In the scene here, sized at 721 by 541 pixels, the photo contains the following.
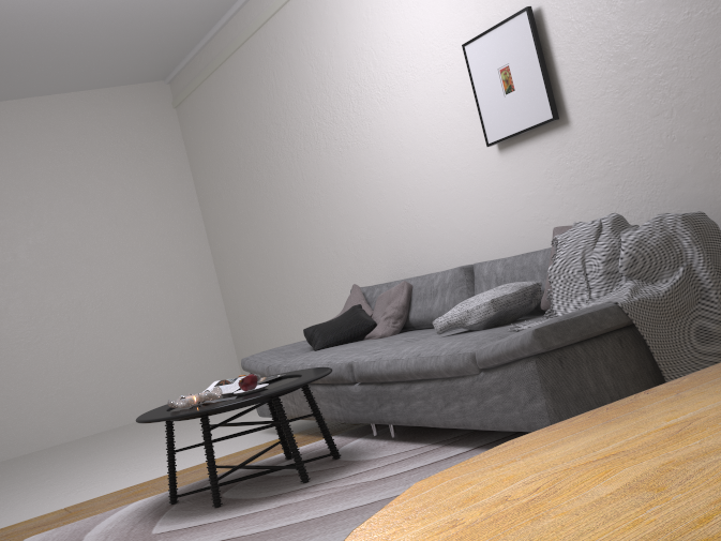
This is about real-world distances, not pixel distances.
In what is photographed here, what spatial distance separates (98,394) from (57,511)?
12.8 ft

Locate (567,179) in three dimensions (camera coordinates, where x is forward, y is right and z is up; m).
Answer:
(4.82, 1.04, 0.46)

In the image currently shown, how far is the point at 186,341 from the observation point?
9.26 meters

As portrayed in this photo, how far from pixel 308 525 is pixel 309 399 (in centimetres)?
115

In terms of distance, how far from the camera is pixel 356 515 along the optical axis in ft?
11.0

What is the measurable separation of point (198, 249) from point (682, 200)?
604 centimetres

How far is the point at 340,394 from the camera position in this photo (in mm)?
4930

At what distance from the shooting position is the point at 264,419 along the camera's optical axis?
269 inches

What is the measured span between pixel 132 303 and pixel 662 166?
6.00m

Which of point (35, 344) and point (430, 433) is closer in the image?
point (430, 433)

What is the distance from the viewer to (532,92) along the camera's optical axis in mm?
4803

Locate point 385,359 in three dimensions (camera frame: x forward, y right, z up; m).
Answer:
(4.47, 0.11, -0.42)

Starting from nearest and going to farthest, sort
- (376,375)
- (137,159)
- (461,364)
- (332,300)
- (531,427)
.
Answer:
(531,427) < (461,364) < (376,375) < (332,300) < (137,159)

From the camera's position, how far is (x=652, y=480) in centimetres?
34

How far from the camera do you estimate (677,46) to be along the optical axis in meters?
4.07

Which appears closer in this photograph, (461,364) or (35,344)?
(461,364)

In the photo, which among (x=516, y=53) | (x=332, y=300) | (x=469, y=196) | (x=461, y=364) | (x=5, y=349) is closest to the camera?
(x=461, y=364)

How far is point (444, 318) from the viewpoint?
449 centimetres

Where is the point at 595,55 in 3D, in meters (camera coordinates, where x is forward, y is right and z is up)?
(4.48, 1.09, 1.00)

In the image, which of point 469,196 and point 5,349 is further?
point 5,349

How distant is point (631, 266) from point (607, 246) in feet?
0.51

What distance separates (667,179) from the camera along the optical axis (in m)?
4.26

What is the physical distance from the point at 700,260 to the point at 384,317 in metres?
2.17
